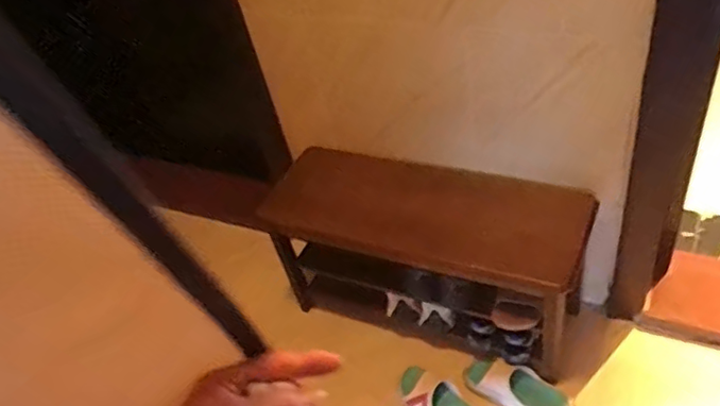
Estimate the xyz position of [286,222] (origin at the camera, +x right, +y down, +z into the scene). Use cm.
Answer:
(-20.1, 5.6, 174.1)

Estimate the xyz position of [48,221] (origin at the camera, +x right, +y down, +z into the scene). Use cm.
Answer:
(-11.9, 0.8, 24.8)

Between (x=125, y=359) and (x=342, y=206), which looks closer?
(x=125, y=359)

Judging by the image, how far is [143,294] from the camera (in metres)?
0.334

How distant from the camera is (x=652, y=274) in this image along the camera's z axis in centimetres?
170.9

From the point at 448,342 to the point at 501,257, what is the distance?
0.976 feet

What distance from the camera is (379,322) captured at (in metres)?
1.796

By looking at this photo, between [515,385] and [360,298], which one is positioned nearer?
[515,385]

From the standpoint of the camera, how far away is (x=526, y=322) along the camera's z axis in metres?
1.510

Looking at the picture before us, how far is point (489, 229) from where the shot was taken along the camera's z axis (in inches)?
61.07

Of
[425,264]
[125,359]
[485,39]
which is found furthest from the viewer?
[425,264]

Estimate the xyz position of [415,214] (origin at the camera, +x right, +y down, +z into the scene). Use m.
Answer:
(0.147, 0.030, 1.622)

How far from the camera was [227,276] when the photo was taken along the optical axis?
1.966 m

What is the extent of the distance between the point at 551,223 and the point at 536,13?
493 mm

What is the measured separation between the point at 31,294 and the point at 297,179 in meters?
1.542

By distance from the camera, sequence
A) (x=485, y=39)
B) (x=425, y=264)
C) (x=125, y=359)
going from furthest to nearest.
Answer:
(x=425, y=264) > (x=485, y=39) > (x=125, y=359)

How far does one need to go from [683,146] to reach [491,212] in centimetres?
45.8

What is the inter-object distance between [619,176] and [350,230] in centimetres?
68.0

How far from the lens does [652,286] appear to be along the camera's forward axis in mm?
1719

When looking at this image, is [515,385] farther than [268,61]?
No

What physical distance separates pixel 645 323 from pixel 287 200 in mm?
1071

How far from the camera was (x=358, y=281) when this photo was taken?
1.838 m

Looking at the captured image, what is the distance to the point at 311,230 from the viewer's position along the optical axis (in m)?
1.688
